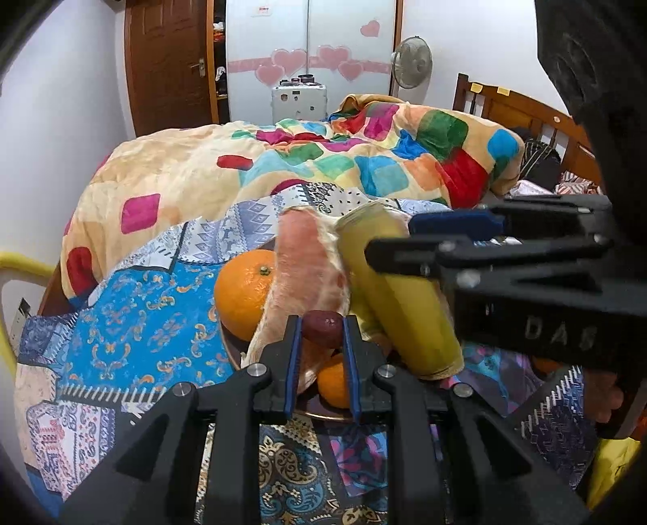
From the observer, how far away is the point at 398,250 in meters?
0.106

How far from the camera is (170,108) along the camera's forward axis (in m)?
1.691

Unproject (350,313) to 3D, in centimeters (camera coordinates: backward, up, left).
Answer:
(-14.9, -3.2, -1.6)

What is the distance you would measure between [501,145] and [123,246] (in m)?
0.847

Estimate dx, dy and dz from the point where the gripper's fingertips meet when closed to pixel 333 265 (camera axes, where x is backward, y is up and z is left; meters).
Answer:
(-0.013, 0.032, -0.006)

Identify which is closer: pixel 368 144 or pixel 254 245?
pixel 254 245

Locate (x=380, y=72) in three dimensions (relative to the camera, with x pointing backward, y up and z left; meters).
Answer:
(-1.611, 1.585, -0.473)

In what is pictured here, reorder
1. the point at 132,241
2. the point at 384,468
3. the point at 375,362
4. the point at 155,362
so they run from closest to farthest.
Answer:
the point at 375,362 < the point at 384,468 < the point at 155,362 < the point at 132,241

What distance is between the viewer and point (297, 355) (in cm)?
9.1

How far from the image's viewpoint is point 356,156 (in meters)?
0.515

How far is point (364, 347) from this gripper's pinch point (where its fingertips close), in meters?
0.041

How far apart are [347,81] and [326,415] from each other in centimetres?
214.4

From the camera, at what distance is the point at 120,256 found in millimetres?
349

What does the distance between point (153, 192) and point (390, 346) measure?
0.497 metres

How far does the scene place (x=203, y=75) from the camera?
1613 mm

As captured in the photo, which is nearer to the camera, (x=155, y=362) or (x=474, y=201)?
(x=155, y=362)

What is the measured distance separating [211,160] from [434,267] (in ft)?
1.758

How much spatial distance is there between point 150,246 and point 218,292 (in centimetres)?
27.1

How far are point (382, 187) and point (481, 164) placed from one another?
270 millimetres

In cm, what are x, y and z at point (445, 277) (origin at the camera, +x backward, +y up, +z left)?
(-7.1, -0.5, -3.8)

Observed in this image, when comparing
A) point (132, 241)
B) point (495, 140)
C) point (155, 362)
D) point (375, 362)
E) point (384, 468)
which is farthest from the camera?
point (495, 140)

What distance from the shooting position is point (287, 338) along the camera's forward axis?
99mm

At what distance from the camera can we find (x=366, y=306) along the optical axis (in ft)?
0.475

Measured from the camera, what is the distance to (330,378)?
0.391 ft

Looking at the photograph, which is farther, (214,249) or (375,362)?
(214,249)

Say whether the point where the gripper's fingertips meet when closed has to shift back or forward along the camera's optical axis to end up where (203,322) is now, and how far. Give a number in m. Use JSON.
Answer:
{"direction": "forward", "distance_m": 0.054}

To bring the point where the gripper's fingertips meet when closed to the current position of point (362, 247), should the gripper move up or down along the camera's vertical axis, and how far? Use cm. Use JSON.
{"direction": "up", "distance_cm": 4.2}
